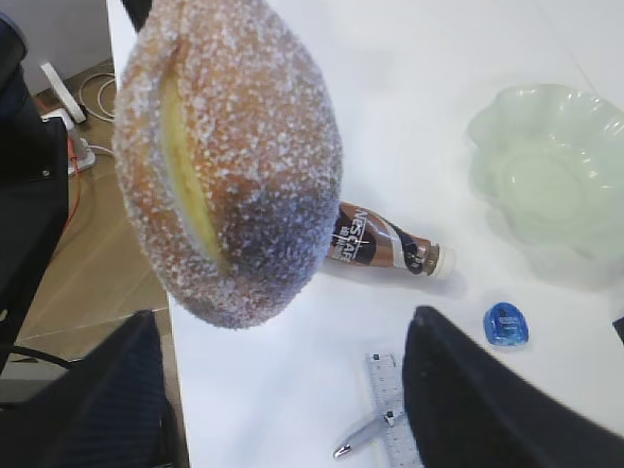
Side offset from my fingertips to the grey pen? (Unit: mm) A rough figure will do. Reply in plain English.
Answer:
The off-center distance of the grey pen from the gripper centerline is 84 millimetres to the right.
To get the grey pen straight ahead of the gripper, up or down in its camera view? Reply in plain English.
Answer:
To point straight at the grey pen, the robot's hand shifts in its camera picture down.
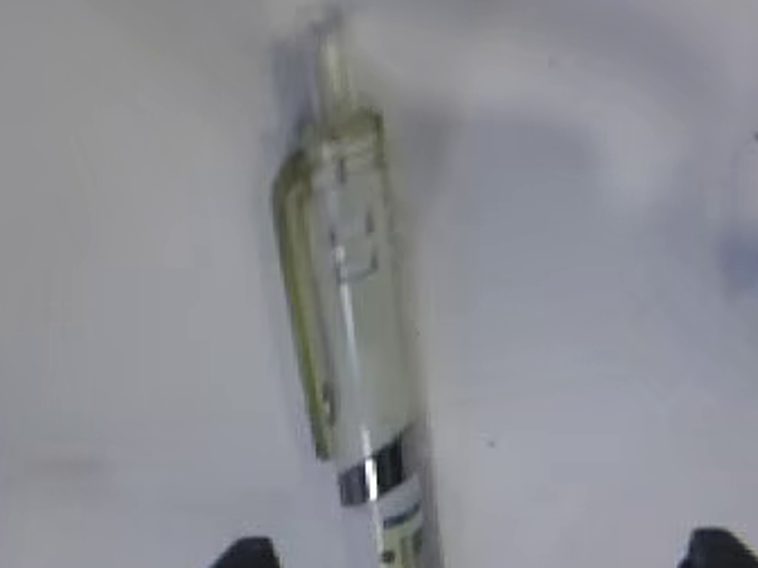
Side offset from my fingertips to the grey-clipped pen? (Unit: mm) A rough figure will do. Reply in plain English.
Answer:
The off-center distance of the grey-clipped pen from the gripper centerline is 16 millimetres to the left.
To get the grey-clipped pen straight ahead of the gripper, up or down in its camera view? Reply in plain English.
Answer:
To point straight at the grey-clipped pen, the robot's hand shifts in its camera picture up.
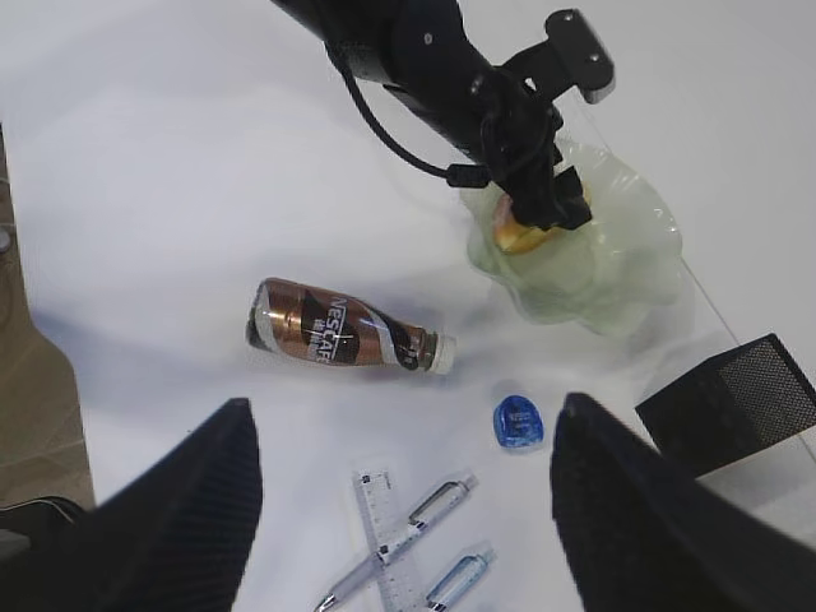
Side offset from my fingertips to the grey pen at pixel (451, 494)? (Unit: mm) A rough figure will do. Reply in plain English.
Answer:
The off-center distance of the grey pen at pixel (451, 494) from the gripper centerline is 40 millimetres to the right.
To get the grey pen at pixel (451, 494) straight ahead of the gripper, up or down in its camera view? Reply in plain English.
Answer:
To point straight at the grey pen at pixel (451, 494), the robot's hand shifts in its camera picture down.
